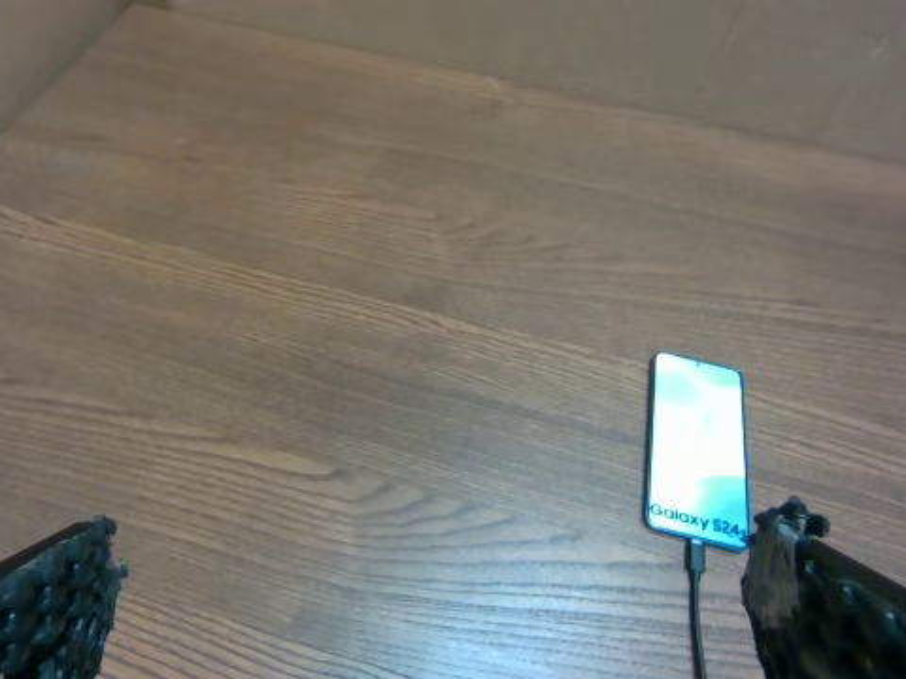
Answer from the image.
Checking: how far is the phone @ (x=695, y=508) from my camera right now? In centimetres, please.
45.5 cm.
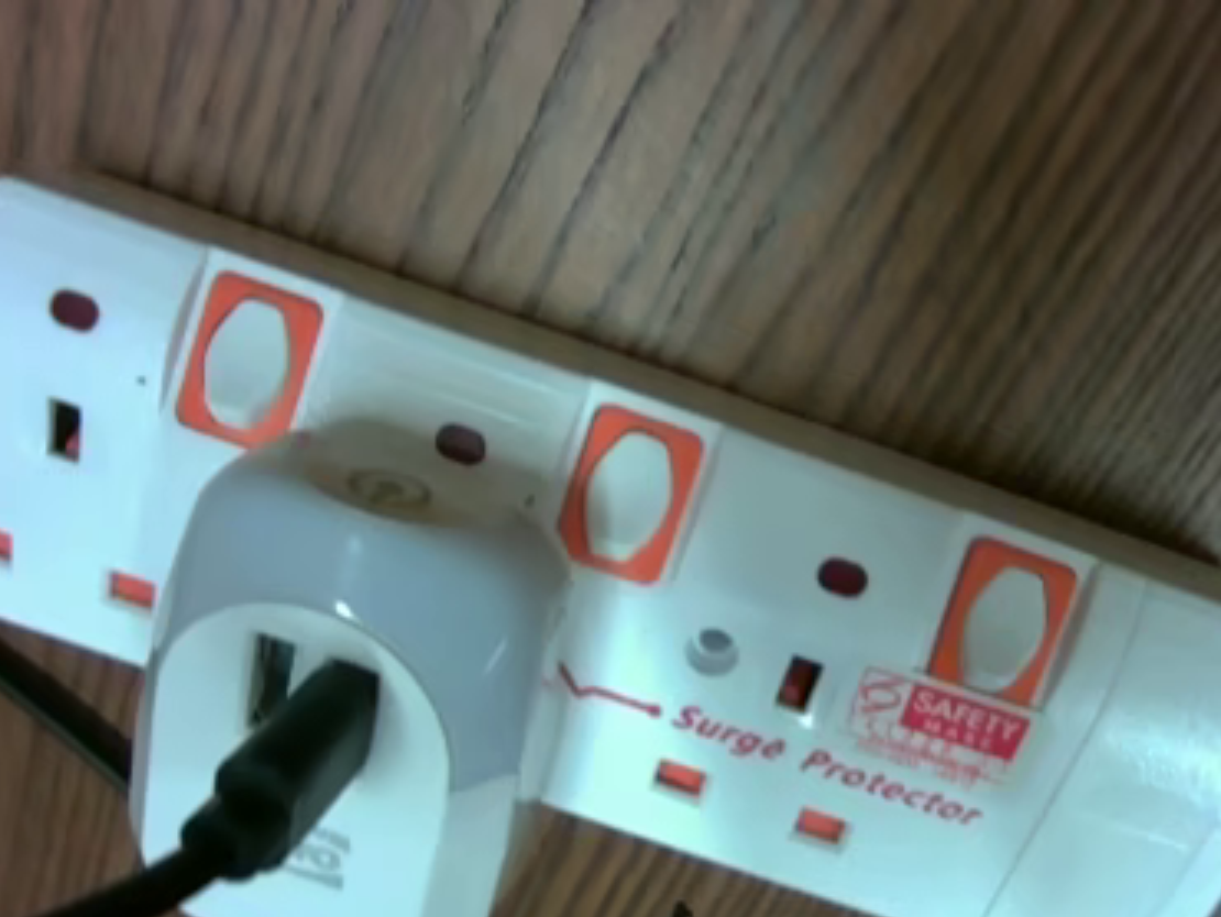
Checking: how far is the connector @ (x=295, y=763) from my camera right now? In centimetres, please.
10.5 cm.
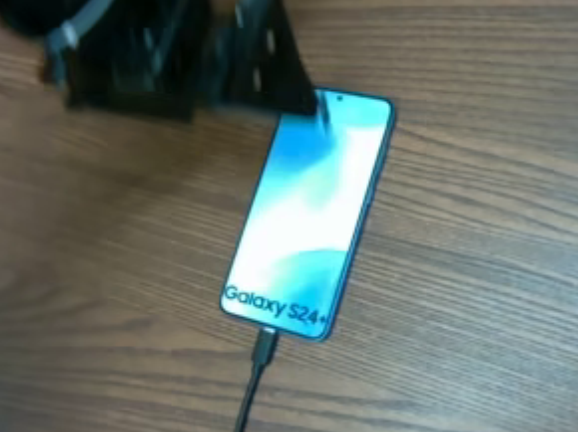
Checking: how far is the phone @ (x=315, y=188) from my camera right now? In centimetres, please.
41.1 cm.
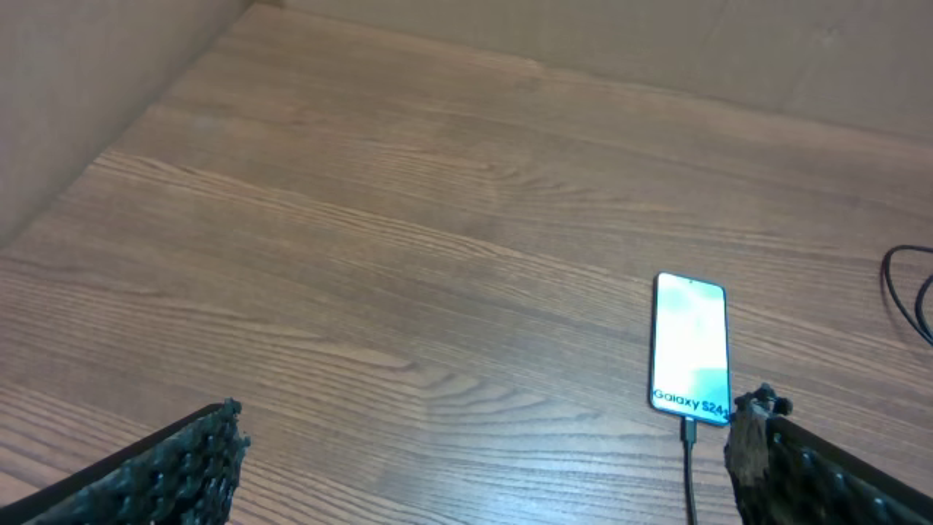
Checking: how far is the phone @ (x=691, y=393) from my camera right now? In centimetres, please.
45.4 cm.
